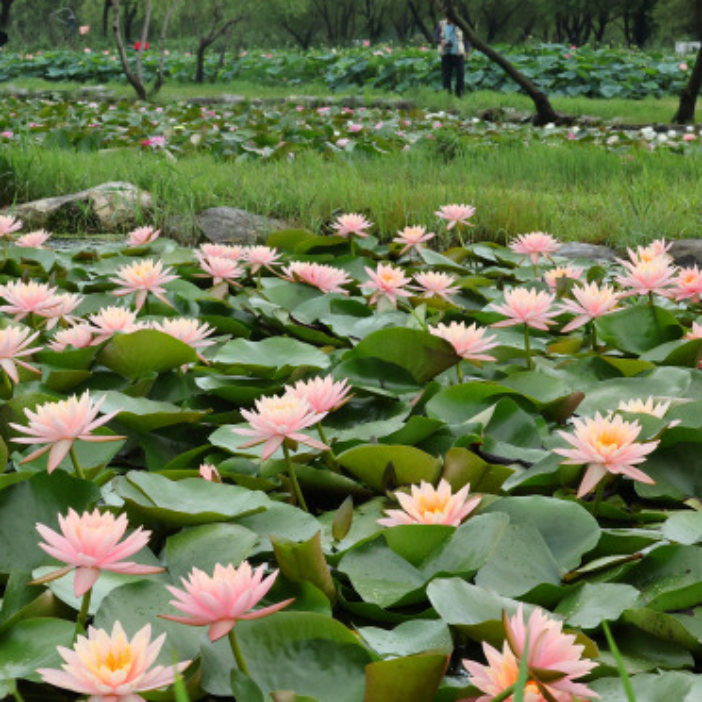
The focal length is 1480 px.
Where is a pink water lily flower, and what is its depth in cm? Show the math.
Position in the image: (223, 597)
Edge pixels: (159, 616), (295, 599)
Span in pixels = √((295 − 159)² + (616 − 599)²) = 137 px
Real span ≈ 14.0 cm
Distance = focal length × real span / span in pixels = 1480 × 14.0 / 137 = 151.2 cm
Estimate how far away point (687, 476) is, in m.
1.72
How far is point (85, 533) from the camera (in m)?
1.55
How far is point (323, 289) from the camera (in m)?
2.03
